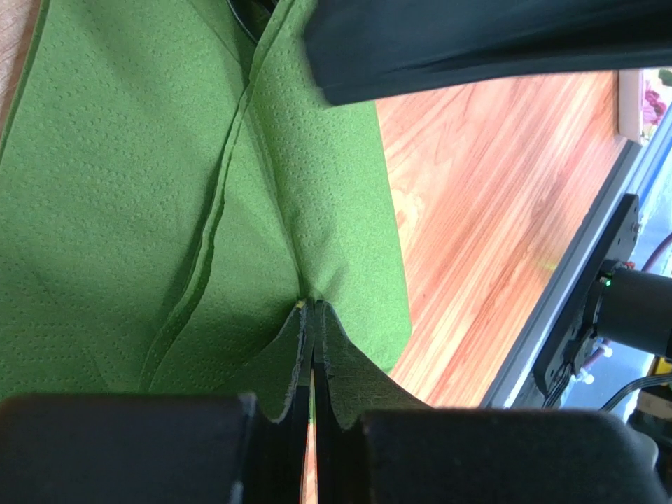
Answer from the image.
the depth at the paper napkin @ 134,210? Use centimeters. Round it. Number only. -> 10
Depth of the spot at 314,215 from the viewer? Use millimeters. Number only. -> 136
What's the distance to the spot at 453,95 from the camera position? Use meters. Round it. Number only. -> 0.19
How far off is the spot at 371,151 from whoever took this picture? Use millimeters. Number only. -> 148
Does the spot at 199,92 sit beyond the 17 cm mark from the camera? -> No
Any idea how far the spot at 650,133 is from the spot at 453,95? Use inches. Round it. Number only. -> 11
